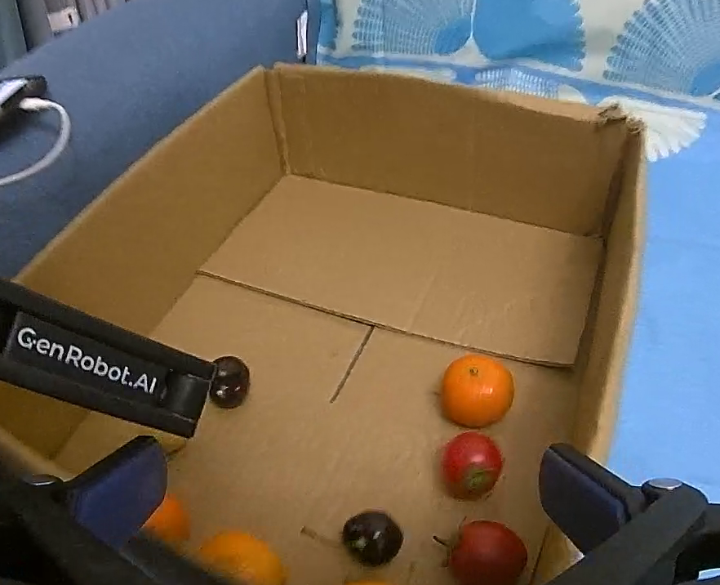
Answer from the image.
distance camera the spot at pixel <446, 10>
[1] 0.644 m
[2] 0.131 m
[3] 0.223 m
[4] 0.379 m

1

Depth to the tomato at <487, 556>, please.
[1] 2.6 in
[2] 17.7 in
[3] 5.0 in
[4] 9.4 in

4

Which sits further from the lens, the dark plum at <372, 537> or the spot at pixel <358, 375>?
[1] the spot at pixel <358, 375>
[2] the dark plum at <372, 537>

1

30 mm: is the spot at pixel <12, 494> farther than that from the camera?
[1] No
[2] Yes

2

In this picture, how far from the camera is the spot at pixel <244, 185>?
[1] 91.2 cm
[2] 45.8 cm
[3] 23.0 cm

2

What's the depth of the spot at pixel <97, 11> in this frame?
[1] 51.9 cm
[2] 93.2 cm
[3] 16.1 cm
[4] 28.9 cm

2

